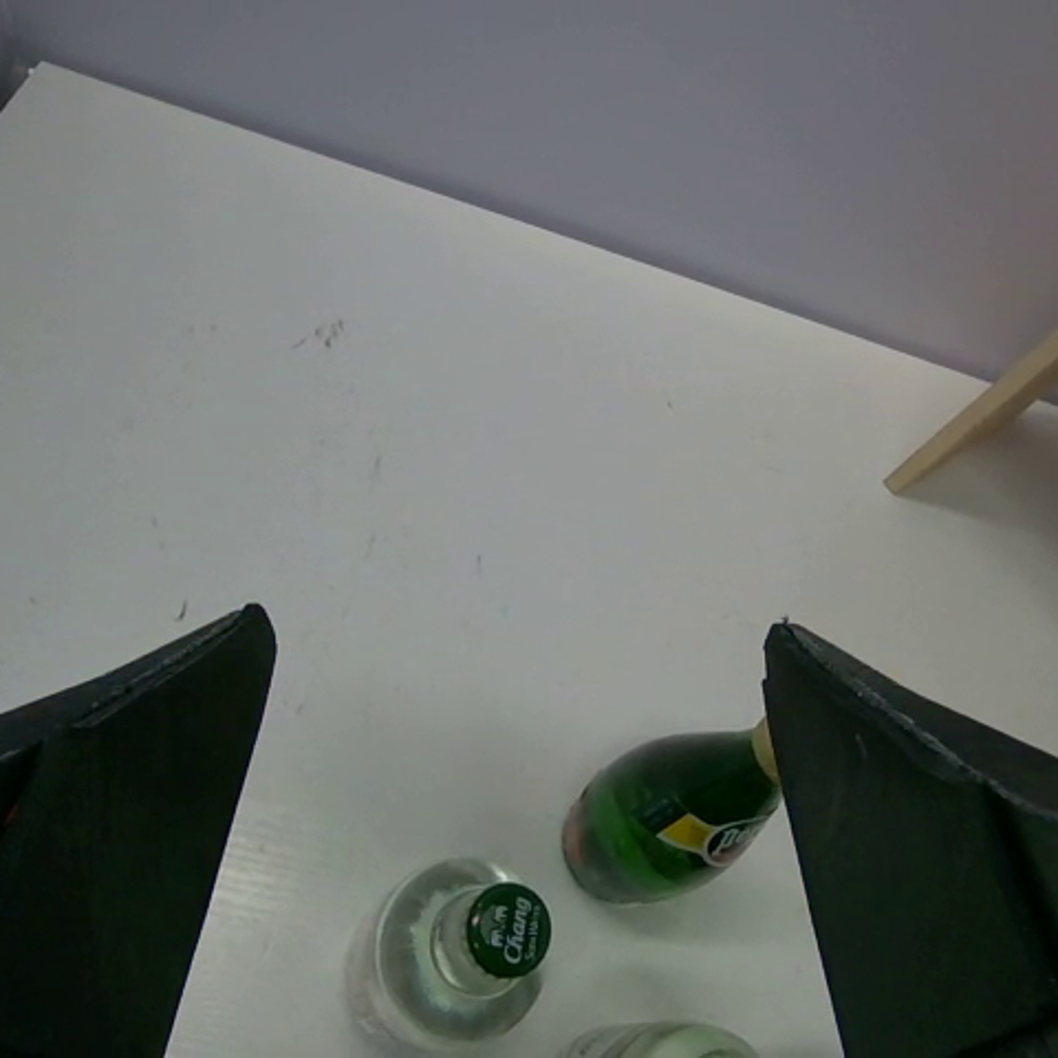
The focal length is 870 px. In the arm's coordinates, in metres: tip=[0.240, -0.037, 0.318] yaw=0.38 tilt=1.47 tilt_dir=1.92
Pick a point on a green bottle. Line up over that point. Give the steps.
Green bottle: pixel (677, 805)
Going straight down, the gripper lands at: (314, 920)
Error right in the picture ≈ 0.128 m
Error up in the picture ≈ 0.036 m
Picture right, in the arm's axes = (cos(yaw), sin(yaw)) = (cos(0.38), sin(0.38)) = (0.929, 0.371)
Picture up, in the arm's axes = (-sin(yaw), cos(yaw)) = (-0.371, 0.929)
Move = error right × picture right + error up × picture up = 0.128 × (0.929, 0.371) + 0.036 × (-0.371, 0.929) = (0.106, 0.081) m
Target = tip + move = (0.240, -0.037) + (0.106, 0.081) = (0.346, 0.044) m
Length of the move = √(0.106² + 0.081²) = 0.133 m
Lined up to begin with (within 0.02 m)? 0.133 ≥ 0.02, so no
